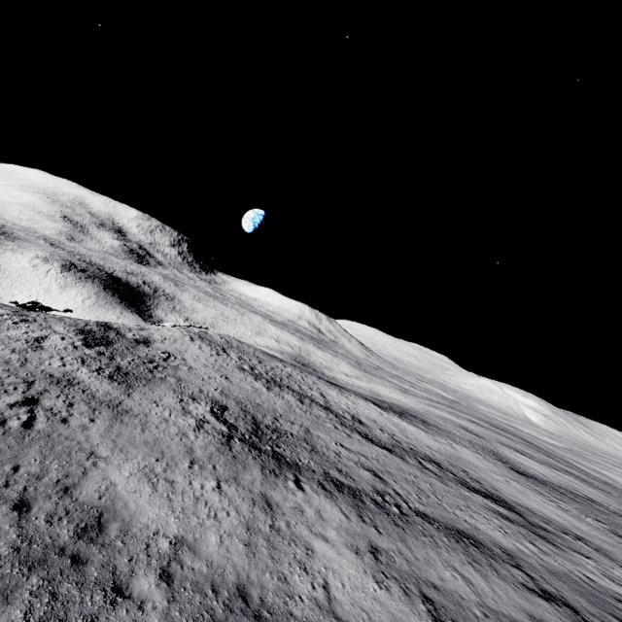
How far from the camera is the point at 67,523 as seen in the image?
798 centimetres

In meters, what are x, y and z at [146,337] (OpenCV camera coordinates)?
(-16.97, 2.75, 32.03)

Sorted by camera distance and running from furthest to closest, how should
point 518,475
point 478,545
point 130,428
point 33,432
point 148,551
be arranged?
point 518,475 > point 478,545 > point 130,428 > point 33,432 > point 148,551

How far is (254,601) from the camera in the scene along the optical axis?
7.89 m

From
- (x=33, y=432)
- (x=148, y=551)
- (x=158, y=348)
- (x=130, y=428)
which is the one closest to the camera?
(x=148, y=551)

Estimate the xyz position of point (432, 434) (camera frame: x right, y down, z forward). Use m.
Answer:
(16.89, 17.16, 43.06)

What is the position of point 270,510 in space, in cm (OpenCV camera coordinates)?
(-153, 757, 1178)

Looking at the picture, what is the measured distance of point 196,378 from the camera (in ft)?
85.1

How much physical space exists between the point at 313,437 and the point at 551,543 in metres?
16.3

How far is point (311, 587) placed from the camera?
897cm

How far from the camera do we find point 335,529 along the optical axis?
12211 mm

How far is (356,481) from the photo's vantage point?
17484mm

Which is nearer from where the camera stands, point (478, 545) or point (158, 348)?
point (478, 545)

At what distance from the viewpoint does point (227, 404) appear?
22.7 metres

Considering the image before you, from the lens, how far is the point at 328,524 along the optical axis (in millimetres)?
12344

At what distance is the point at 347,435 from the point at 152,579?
21129 mm

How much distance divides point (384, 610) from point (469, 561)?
7.01 metres

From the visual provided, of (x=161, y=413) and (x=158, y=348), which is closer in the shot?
(x=161, y=413)

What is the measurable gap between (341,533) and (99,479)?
8875 mm

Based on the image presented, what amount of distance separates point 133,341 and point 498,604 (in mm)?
30218

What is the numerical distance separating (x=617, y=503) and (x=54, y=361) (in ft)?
248

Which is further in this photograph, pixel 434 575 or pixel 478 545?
pixel 478 545

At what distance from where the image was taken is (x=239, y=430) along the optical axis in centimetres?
1867
